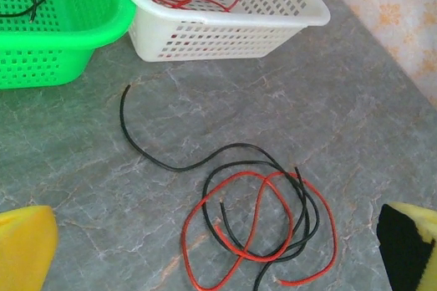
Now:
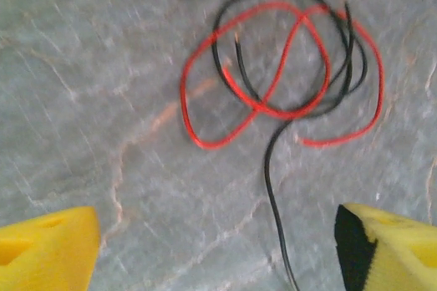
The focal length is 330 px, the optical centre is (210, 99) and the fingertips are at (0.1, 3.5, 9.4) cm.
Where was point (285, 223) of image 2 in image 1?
out of view
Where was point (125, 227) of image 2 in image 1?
out of view
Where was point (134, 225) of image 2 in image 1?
out of view
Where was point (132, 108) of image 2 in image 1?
[146, 262]
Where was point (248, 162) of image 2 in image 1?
out of view
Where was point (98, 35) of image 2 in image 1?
[120, 205]
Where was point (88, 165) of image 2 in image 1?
out of view
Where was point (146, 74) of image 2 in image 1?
[156, 234]
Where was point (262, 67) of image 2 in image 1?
[241, 221]
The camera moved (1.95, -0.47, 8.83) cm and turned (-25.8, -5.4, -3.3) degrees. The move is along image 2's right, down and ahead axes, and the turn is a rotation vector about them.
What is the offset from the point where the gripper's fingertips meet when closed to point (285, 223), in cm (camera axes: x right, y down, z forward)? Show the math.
In image 1: out of view, so can't triangulate
Depth by eye ≈ 21.7 cm
Right of the camera = (x − centre x) × depth ÷ focal length = (285 − 210) × 21.7 ÷ 330 = 4.9 cm
Down from the camera = (y − centre y) × depth ÷ focal length = (223 − 99) × 21.7 ÷ 330 = 8.2 cm
Offset = (right, down, depth) − fingertips = (4.9, 8.2, 21.7) − (0.1, 3.5, 9.4) = (4.8, 4.7, 12.3) cm
Between the fingers? no
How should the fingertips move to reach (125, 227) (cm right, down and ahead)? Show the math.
In image 1: out of view, so can't triangulate
Depth by eye ≈ 18.5 cm
Right of the camera = (x − centre x) × depth ÷ focal length = (125 − 210) × 18.5 ÷ 330 = -4.8 cm
Down from the camera = (y − centre y) × depth ÷ focal length = (227 − 99) × 18.5 ÷ 330 = 7.2 cm
Offset = (right, down, depth) − fingertips = (-4.8, 7.2, 18.5) − (0.1, 3.5, 9.4) = (-4.9, 3.7, 9.1) cm
Between the fingers? no
